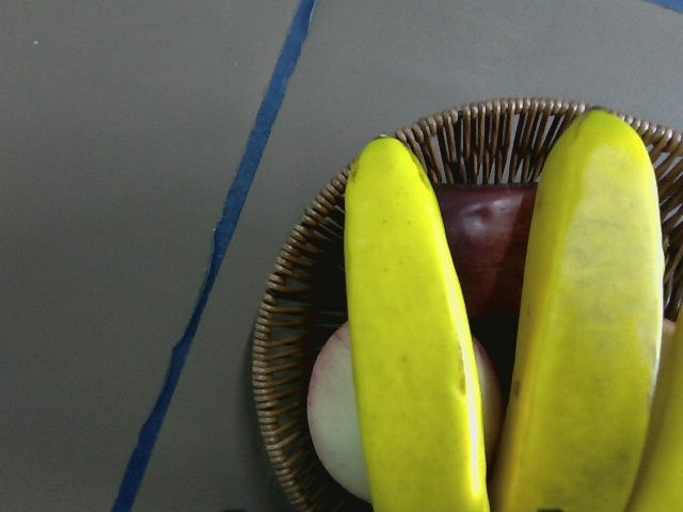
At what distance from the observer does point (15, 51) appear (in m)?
0.27

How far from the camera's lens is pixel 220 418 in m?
0.26

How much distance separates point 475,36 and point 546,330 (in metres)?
0.17

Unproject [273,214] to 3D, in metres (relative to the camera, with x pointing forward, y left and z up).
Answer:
(0.260, 0.036, 0.021)

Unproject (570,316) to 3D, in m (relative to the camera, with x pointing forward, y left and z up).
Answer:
(0.152, -0.070, -0.019)

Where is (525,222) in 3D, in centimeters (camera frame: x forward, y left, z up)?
(18.8, -7.0, 1.2)

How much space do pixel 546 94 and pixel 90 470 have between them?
315mm

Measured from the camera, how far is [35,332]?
0.27 metres

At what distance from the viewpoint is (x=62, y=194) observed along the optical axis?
26.7cm

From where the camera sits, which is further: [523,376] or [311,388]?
[311,388]

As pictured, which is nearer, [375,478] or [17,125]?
[375,478]

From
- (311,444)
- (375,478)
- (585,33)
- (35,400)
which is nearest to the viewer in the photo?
(375,478)

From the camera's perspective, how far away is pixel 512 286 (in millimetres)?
187

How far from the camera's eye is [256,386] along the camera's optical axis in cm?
21.8

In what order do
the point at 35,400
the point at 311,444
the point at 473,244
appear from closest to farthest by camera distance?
the point at 473,244, the point at 311,444, the point at 35,400

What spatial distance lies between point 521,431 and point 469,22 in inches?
7.86

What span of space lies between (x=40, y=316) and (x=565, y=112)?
0.28 meters

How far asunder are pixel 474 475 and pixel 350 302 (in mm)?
64

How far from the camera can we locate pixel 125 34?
263mm

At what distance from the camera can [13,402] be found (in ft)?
0.89

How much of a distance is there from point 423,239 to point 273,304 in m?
0.09

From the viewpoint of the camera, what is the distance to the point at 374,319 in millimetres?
155
